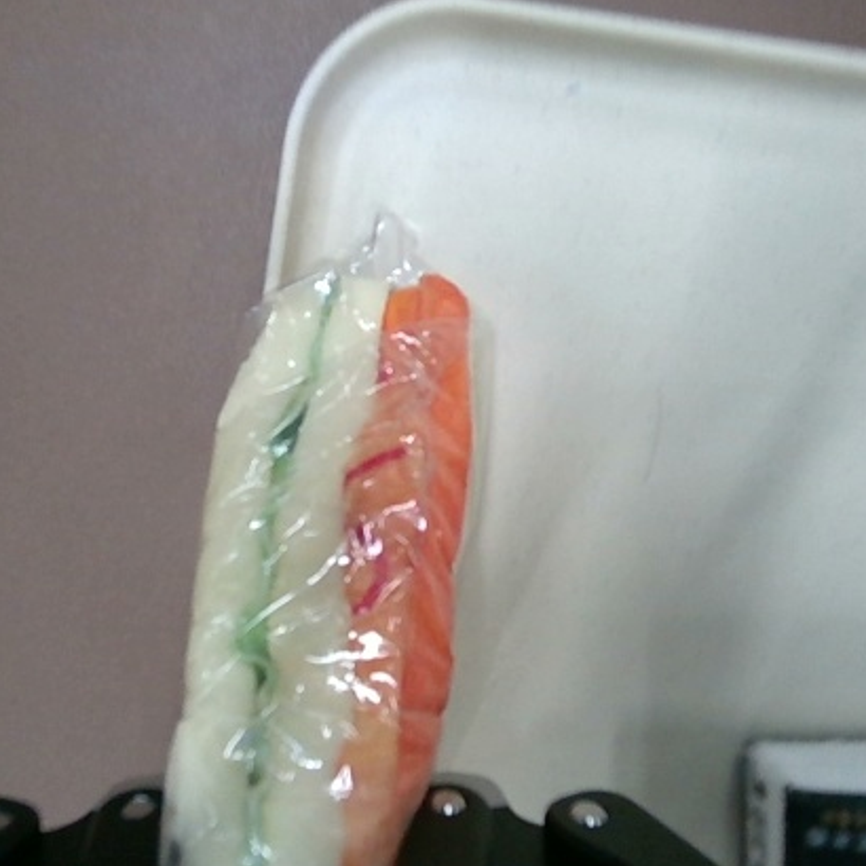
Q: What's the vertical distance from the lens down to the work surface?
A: The camera is at 7 inches.
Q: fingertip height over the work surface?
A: I'd estimate 2 inches.
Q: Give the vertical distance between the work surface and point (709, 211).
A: Its height is 0 inches.
